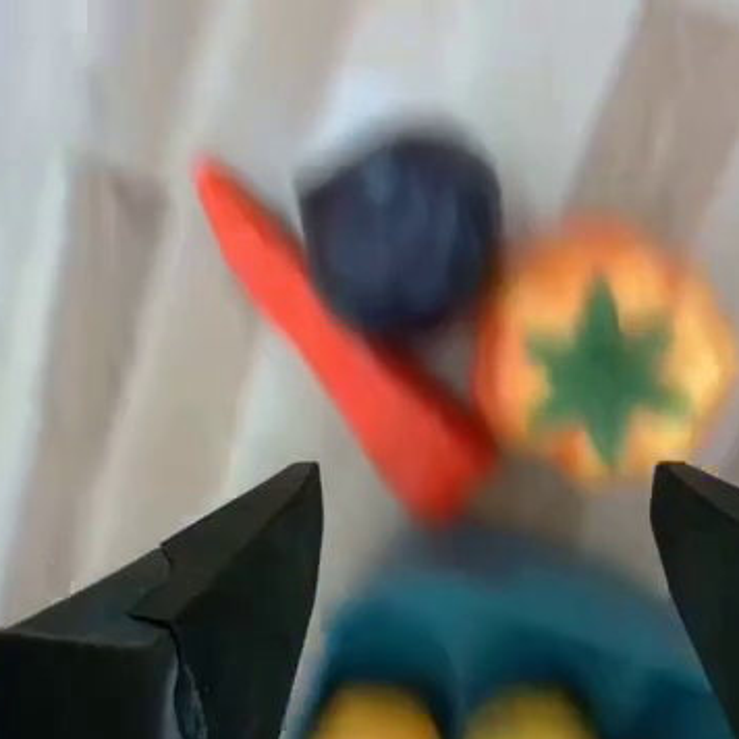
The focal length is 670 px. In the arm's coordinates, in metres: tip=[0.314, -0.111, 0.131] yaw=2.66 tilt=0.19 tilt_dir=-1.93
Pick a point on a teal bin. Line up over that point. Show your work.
Teal bin: at (486, 615)
Going straight down, the gripper lands at: (467, 392)
Gap right in the picture ~ 0.011 m
Gap up in the picture ~ -0.098 m
Picture right, in the arm's axes = (cos(yaw), sin(yaw)) = (cos(2.66), sin(2.66)) = (-0.886, 0.463)
Picture up, in the arm's axes = (-sin(yaw), cos(yaw)) = (-0.463, -0.886)
Move = gap right * picture right + gap up * picture up = 0.011 * (-0.886, 0.463) + (-0.098) * (-0.463, -0.886) = (0.036, 0.092) m
Goal = tip + move = (0.314, -0.111) + (0.036, 0.092) = (0.350, -0.019) m
Distance to move = sqrt(0.036**2 + 0.092**2) = 0.099 m
Lined up before moving (within 0.02 m)? 0.099 >= 0.02, so no
